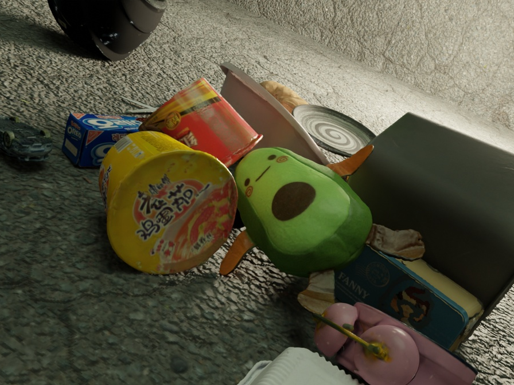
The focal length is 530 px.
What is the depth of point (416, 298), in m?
0.575
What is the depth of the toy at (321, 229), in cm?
59.1
